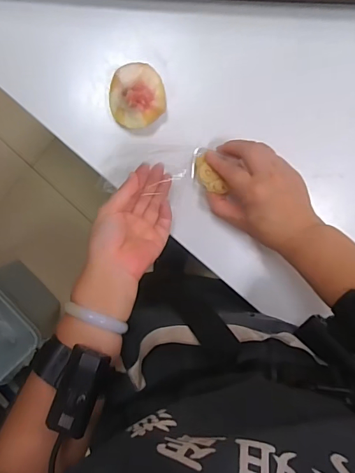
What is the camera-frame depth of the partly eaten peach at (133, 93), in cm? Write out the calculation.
Edges: (137, 62), (137, 132)
Real span across the line of sight: about 7.8 cm
Span in pixels = 132 - 62 = 70 px
Focal length: about 400 px
Depth = focal length * real span / span in pixels = 400 * 7.8 / 70 = 44.6 cm
